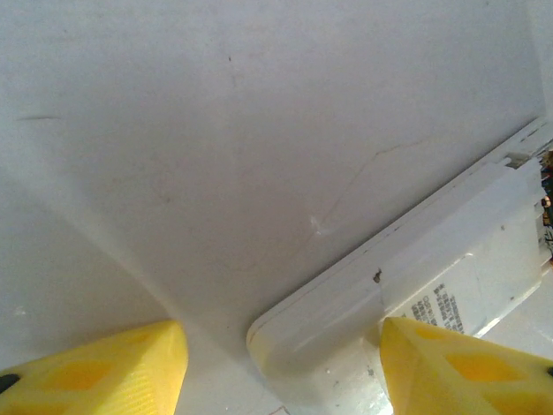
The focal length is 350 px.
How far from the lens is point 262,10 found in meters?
0.075

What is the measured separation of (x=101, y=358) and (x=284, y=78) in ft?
0.238

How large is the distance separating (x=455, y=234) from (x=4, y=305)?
0.108 meters

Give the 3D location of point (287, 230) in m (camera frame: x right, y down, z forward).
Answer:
(0.003, 0.006, 0.092)

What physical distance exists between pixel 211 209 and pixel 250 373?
0.051 m

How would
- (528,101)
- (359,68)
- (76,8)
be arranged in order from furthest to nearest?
(528,101) → (359,68) → (76,8)

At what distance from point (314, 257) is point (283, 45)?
0.055 metres

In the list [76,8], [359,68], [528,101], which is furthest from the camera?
[528,101]

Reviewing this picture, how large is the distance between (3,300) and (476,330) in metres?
0.126

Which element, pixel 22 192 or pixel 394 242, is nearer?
pixel 22 192

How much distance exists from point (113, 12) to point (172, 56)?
0.013 metres

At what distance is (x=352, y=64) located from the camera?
0.284 feet

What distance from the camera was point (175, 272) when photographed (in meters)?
0.084

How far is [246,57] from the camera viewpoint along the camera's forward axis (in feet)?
0.252

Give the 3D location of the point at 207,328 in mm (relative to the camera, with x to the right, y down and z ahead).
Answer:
(-18, 32, 91)

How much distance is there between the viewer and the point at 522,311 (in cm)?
14.5

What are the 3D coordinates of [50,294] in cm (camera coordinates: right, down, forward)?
(-4.9, 1.9, 7.5)

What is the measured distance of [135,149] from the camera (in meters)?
0.073

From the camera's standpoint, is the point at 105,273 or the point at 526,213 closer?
the point at 105,273

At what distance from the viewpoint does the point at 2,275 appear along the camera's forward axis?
0.231 feet

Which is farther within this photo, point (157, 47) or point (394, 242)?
point (394, 242)

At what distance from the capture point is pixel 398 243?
0.094m

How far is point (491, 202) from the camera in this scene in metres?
0.097
